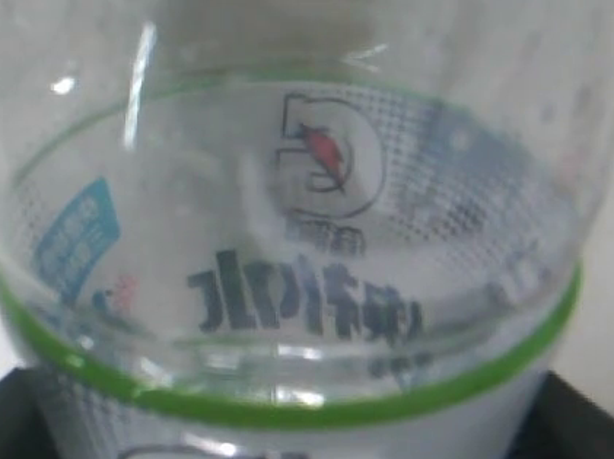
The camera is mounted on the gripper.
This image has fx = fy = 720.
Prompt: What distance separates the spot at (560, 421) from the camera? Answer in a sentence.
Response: The spot at (560, 421) appears at a camera distance of 88mm.

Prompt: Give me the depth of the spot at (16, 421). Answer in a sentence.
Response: The spot at (16, 421) is at a depth of 83mm.

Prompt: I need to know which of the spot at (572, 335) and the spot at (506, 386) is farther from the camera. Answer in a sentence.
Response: In this photo, of the spot at (572, 335) and the spot at (506, 386), the more distant one is the spot at (572, 335).

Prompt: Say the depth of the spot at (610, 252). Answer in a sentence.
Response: The distance from the camera to the spot at (610, 252) is 149mm.

